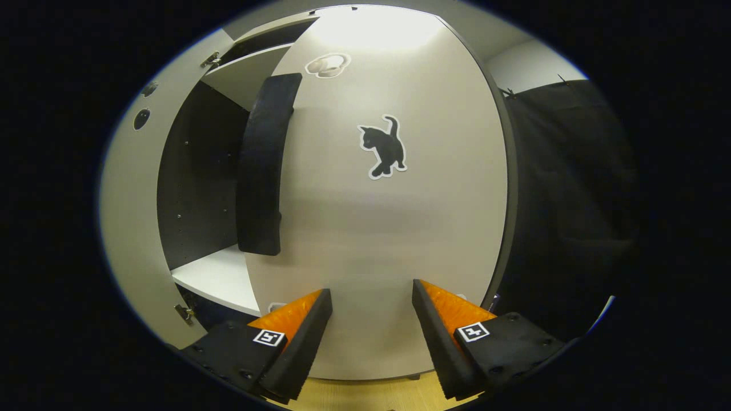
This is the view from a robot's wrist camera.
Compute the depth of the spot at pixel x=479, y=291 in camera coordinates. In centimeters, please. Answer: ~15.1 centimetres.
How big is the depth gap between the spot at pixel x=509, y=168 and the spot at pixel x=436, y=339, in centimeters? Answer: ~7.5 centimetres.
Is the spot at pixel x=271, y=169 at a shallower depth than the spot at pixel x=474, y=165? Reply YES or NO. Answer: YES.
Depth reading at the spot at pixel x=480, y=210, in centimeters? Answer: ~14.1 centimetres.
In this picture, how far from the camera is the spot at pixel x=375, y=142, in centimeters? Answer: ~12.9 centimetres.
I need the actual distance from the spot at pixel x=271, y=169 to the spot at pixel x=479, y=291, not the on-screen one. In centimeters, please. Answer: ~23.0 centimetres.
